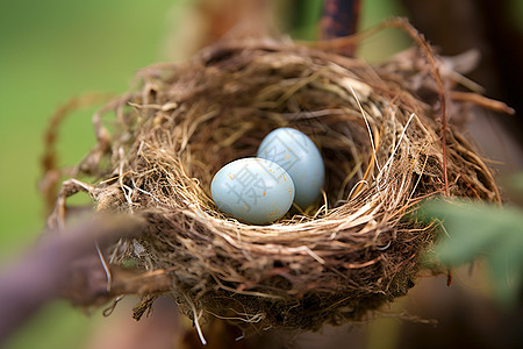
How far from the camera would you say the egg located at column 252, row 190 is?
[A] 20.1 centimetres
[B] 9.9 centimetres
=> [A]
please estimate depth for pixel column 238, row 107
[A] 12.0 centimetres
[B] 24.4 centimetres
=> [B]
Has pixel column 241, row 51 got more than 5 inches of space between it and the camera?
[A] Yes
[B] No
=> [A]
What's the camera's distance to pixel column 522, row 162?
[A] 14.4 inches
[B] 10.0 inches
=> [B]
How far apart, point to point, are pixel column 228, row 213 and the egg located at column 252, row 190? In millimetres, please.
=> 11 millimetres.
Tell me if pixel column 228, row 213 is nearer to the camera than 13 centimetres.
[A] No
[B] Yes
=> [A]
